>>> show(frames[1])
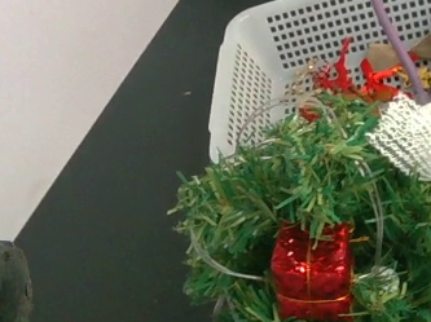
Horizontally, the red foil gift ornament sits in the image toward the right.
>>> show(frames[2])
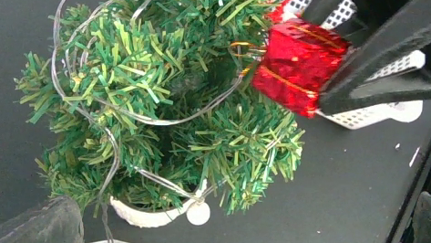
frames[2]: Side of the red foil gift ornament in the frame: right.
